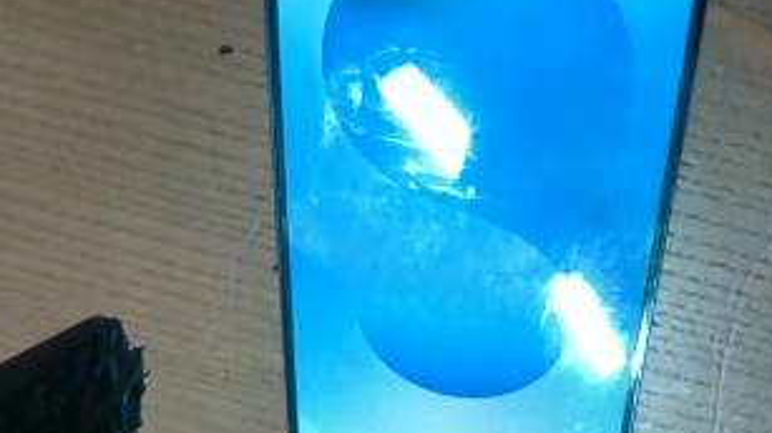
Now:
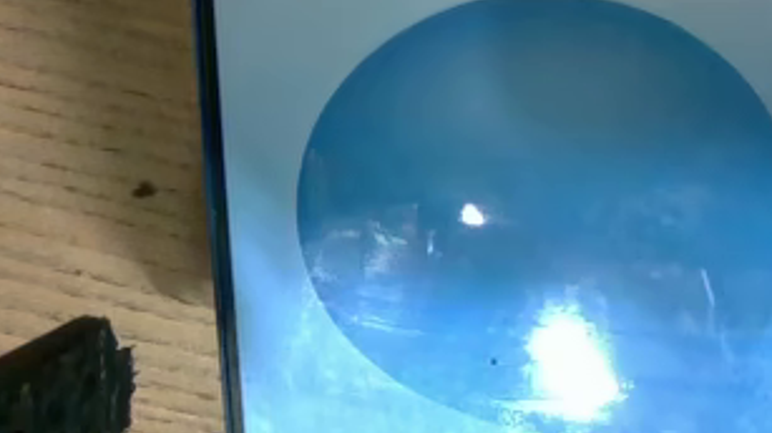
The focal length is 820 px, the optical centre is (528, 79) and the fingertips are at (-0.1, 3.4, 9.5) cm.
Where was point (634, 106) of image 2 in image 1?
out of view
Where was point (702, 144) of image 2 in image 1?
[571, 15]
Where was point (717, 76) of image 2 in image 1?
out of view
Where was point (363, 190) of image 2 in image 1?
[362, 44]
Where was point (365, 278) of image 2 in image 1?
[365, 104]
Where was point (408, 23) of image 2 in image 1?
out of view
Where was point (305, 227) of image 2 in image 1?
[327, 70]
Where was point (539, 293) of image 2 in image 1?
[474, 118]
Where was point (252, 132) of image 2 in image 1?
[295, 10]
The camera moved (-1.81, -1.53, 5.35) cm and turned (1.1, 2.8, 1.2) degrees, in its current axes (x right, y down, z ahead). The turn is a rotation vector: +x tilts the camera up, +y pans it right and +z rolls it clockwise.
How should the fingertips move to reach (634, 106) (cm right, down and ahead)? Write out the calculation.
In image 1: out of view, so can't triangulate
Depth by eye: about 8.5 cm
Right of the camera = (x - centre x) * depth / focal length = (634 - 528) * 8.5 / 820 = 1.1 cm
Down from the camera = (y - centre y) * depth / focal length = (106 - 79) * 8.5 / 820 = 0.3 cm
Offset = (right, down, depth) - fingertips = (1.1, 0.3, 8.5) - (-0.1, 3.4, 9.5) = (1.2, -3.1, -1.0) cm
Is that point where the fingertips would close? no
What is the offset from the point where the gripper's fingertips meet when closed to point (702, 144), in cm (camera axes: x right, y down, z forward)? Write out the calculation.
In image 1: (571, 15)
Lens distortion: small
With the camera's turn undone = (571, 15) rotated by (-1.1, -2.8, -1.2) degrees = (530, 30)
Shift in x = 530 - 702 = -172 px
Pixels from centre = 530 - 528 = 2 px
Depth = (focal length * move right - pixels from centre * move ahead) / shift = (820 * (-1.81) - 2 * 5.35) / (-172) = (-1484.2 - 10.7) / (-172) = -1494.9 / (-172) = 8.7 cm
Right of the camera = (x - centre x) * depth / focal length = (702 - 528) * 8.7 / 820 = 1.8 cm
Down from the camera = (y - centre y) * depth / focal length = (144 - 79) * 8.7 / 820 = 0.7 cm
Offset = (right, down, depth) - fingertips = (1.8, 0.7, 8.7) - (-0.1, 3.4, 9.5) = (1.9, -2.7, -0.8) cm
Is that point where the fingertips would close? no
